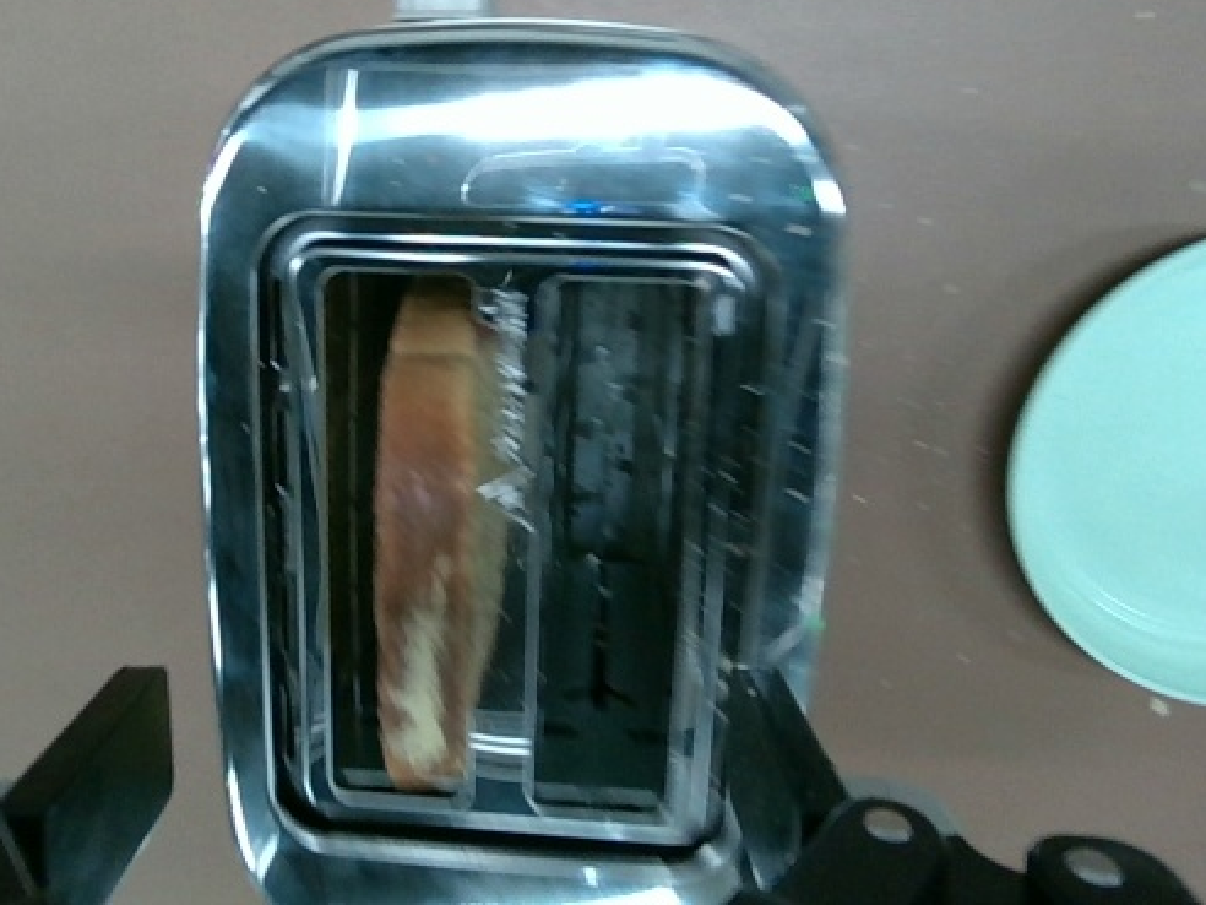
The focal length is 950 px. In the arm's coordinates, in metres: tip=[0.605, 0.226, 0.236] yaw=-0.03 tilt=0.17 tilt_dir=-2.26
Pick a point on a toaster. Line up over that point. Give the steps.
Toaster: at (530, 111)
Where the gripper would land: (470, 622)
Gap right in the image ~ 0.010 m
Gap up in the image ~ 0.096 m
Image right, in the arm's axes = (cos(yaw), sin(yaw)) = (cos(-0.03), sin(-0.03)) = (1.000, -0.030)
Image up, in the arm's axes = (-sin(yaw), cos(yaw)) = (0.030, 1.000)
Move = gap right * image right + gap up * image up = 0.010 * (1.000, -0.030) + 0.096 * (0.030, 1.000) = (0.013, 0.096) m
Goal = tip + move = (0.605, 0.226) + (0.013, 0.096) = (0.618, 0.322) m
Length of the move = sqrt(0.013**2 + 0.096**2) = 0.097 m
Lined up already (within 0.02 m)? 0.097 >= 0.02, so no
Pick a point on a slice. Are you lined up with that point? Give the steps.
Slice: at (432, 538)
Where the gripper would land: (470, 622)
Gap right in the image ~ -0.007 m
Gap up in the image ~ 0.018 m
Image right, in the arm's axes = (cos(yaw), sin(yaw)) = (cos(-0.03), sin(-0.03)) = (1.000, -0.030)
Image up, in the arm's axes = (-sin(yaw), cos(yaw)) = (0.030, 1.000)
Move = gap right * image right + gap up * image up = -0.007 * (1.000, -0.030) + 0.018 * (0.030, 1.000) = (-0.006, 0.018) m
Goal = tip + move = (0.605, 0.226) + (-0.006, 0.018) = (0.599, 0.244) m
Length of the move = sqrt((-0.006)**2 + 0.018**2) = 0.019 m
Lined up (within 0.02 m)? 0.019 < 0.02, so yes
